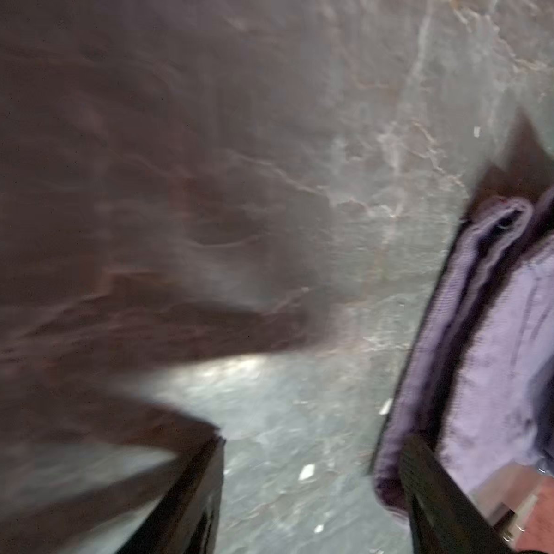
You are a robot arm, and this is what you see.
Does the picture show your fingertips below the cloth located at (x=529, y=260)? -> Yes.
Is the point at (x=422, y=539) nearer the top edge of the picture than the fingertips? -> No.
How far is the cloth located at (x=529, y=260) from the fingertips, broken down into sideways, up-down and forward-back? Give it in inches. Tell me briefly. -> The move is 3.7 inches to the right, 1.3 inches up and 2.3 inches forward.
